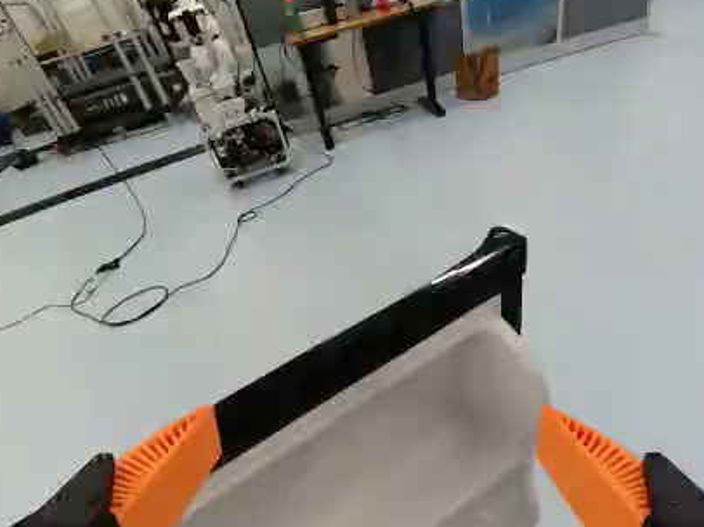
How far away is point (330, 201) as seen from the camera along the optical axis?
2.462 meters

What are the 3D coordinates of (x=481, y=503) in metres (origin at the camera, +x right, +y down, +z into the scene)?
(0.132, 0.245, 0.384)

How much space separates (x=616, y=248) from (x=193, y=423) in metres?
1.717

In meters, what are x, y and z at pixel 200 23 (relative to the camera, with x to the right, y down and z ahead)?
(-0.774, -1.221, 2.377)

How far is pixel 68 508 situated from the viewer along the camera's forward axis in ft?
0.364

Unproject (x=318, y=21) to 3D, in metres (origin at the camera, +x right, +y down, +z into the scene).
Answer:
(-0.219, -1.626, 3.098)

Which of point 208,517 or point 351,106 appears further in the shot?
point 351,106

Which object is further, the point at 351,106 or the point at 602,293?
the point at 351,106

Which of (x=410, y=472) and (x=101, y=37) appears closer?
(x=410, y=472)

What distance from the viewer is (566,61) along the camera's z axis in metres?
3.596

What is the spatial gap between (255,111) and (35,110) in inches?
164.15

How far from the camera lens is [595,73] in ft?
10.435

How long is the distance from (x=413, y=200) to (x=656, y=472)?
2.169 meters

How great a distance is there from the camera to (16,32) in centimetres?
500.0

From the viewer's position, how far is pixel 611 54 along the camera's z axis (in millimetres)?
3448

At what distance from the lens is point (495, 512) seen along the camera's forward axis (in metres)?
0.412

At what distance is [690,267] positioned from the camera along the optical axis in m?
1.338

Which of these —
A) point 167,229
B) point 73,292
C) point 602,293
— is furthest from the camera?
point 167,229

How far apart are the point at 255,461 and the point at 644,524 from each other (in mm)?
228

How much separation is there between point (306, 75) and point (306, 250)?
5.574 ft

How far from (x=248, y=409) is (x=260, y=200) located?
2559mm

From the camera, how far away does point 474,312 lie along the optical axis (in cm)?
32.5

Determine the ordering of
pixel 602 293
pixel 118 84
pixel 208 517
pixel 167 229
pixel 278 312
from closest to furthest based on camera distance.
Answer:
pixel 208 517 < pixel 602 293 < pixel 278 312 < pixel 167 229 < pixel 118 84
